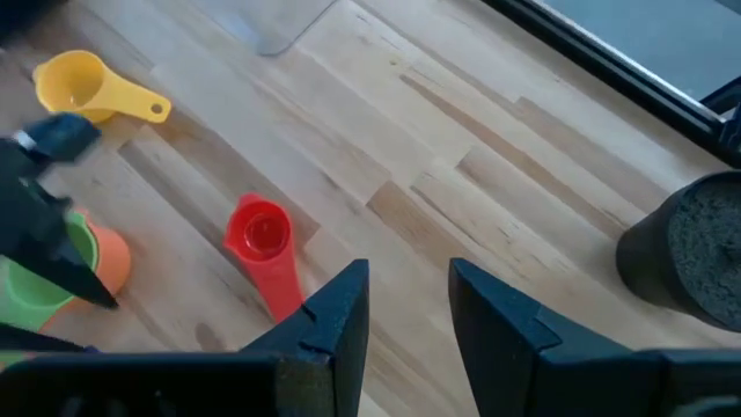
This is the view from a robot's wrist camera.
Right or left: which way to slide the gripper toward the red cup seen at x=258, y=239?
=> Easy: left.
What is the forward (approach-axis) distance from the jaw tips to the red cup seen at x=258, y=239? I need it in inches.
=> 9.6 inches along the approach axis.
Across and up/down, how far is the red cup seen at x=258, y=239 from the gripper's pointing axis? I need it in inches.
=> Move the gripper 5.2 inches to the left and 4.0 inches down.
